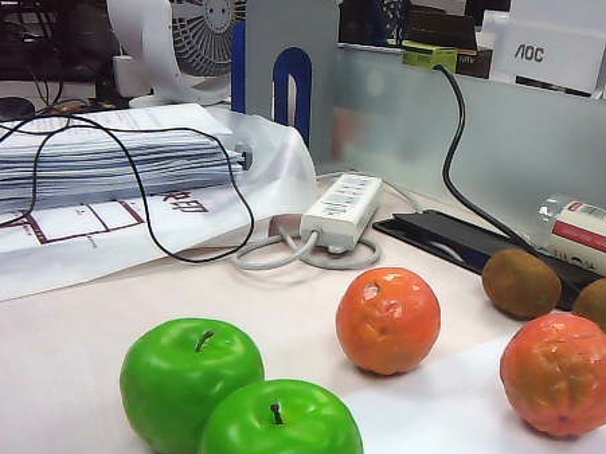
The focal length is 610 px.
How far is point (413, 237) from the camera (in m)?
0.70
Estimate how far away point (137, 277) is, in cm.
56.5
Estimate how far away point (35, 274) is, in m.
0.54
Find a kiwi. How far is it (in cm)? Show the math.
Position in the image: (520, 282)
Edge pixels: (503, 310), (538, 258)
Size in pixels = √((538 − 503)² + (310 − 258)²) = 63 px
True size ≈ 5.4 cm
Distance from the camera = focal length × true size ÷ size in pixels = 610 × 5.4 ÷ 63 = 52.3 cm
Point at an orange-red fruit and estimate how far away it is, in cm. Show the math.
Position in the image: (562, 366)
Edge pixels: (543, 316), (583, 433)
Size in pixels = √((583 − 543)² + (433 − 316)²) = 124 px
True size ≈ 7.5 cm
Distance from the camera = focal length × true size ÷ size in pixels = 610 × 7.5 ÷ 124 = 36.9 cm
